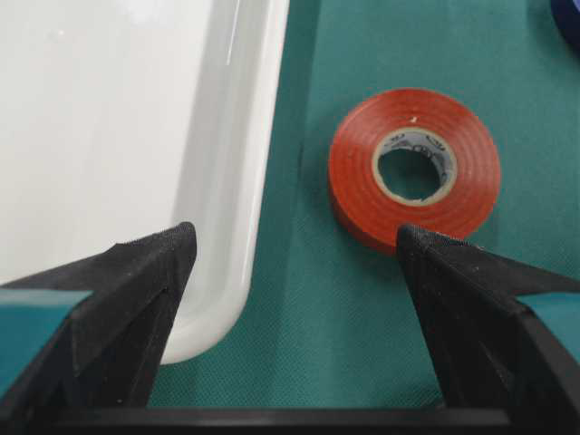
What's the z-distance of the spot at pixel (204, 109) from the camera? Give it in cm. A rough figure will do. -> 27 cm
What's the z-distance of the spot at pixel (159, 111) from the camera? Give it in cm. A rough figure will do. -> 27 cm
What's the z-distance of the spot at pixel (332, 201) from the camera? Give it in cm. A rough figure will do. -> 25 cm
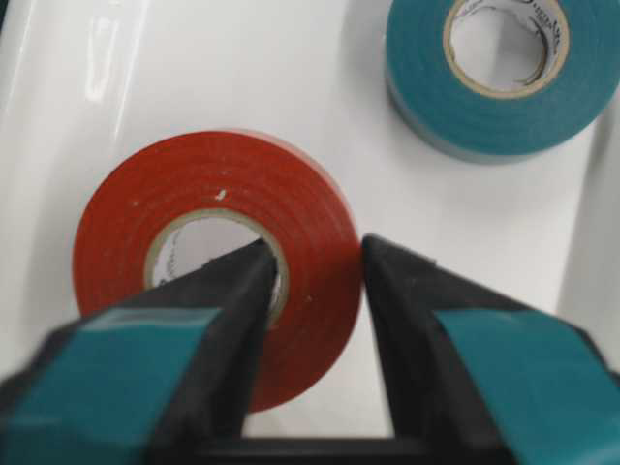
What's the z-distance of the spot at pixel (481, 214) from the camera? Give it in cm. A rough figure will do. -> 20 cm
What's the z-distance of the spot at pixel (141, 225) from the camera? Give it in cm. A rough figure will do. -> 14 cm
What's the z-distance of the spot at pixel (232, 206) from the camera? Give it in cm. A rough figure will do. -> 14 cm
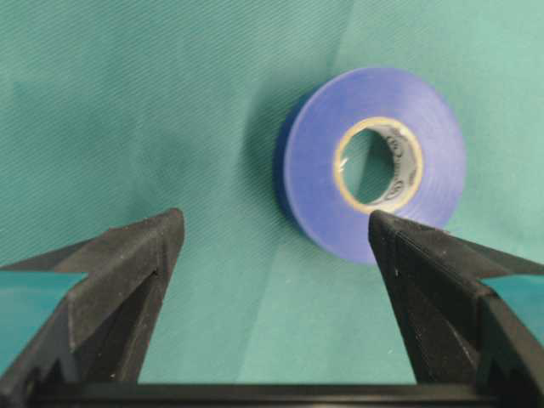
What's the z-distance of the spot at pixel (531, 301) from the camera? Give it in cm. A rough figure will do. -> 9 cm
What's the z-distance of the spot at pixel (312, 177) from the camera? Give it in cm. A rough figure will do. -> 20 cm
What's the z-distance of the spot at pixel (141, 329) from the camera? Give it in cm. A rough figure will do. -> 13 cm
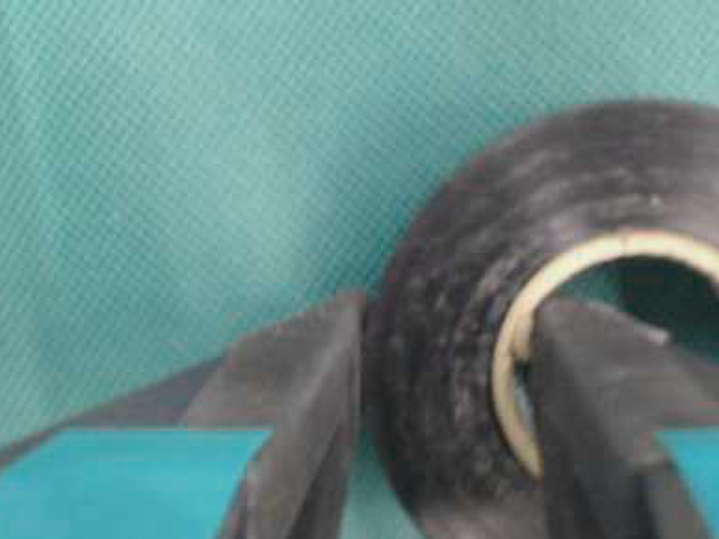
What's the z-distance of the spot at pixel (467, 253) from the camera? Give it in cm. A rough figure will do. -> 14 cm
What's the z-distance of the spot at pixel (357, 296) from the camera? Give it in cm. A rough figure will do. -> 15 cm
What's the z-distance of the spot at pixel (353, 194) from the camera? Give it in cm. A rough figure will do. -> 16 cm
